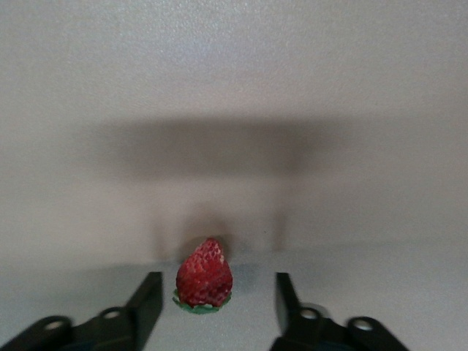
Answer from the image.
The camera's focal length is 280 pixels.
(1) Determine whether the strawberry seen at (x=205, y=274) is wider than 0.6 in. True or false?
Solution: True.
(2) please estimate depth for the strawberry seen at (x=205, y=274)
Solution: 14 cm.
